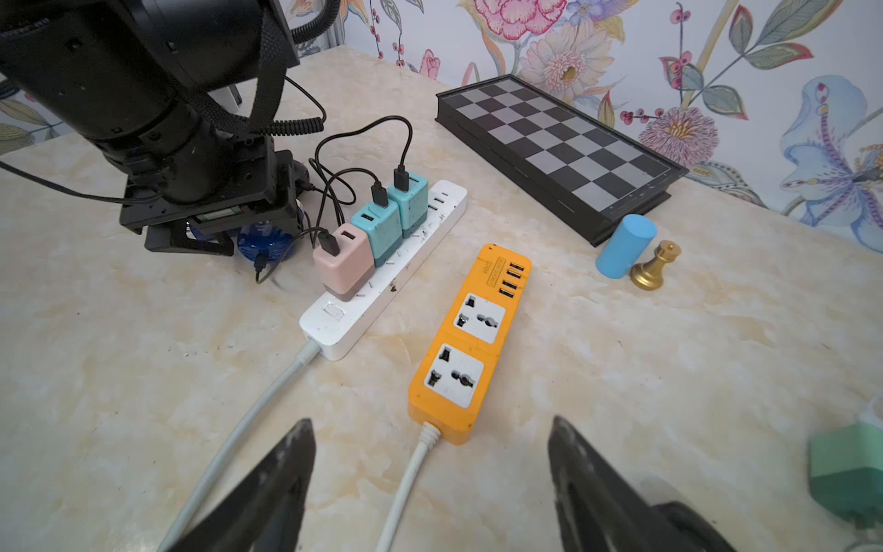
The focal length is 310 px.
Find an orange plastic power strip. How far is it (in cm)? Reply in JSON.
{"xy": [452, 378], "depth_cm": 21.9}
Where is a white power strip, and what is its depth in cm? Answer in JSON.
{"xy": [335, 320], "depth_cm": 25.1}
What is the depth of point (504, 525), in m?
0.193
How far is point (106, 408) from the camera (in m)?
0.226
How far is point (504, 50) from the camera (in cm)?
52.8
